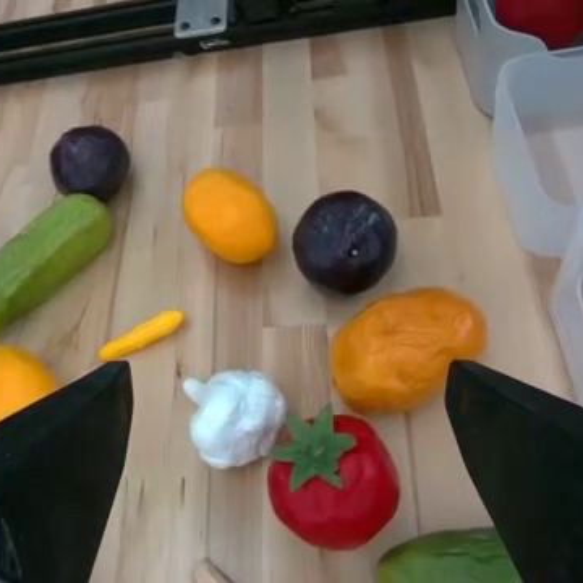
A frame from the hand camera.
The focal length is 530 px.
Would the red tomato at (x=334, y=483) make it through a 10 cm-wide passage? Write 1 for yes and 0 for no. 1
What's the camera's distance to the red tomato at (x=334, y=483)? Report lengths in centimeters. The red tomato at (x=334, y=483) sits 25.1 cm from the camera.
